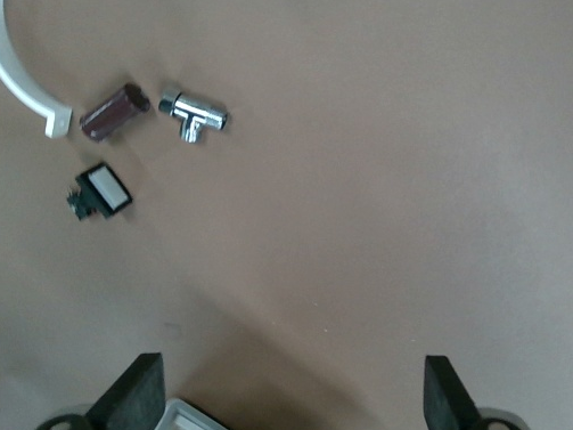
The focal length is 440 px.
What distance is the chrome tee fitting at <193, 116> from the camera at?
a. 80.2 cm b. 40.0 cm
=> b
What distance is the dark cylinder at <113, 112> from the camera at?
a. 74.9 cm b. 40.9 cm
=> b
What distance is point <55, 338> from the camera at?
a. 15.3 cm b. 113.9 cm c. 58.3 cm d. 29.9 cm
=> c
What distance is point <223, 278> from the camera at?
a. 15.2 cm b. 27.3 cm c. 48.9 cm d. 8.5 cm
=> c
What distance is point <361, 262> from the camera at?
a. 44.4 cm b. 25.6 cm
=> a
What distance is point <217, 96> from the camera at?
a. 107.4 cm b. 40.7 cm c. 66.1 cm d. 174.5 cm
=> b
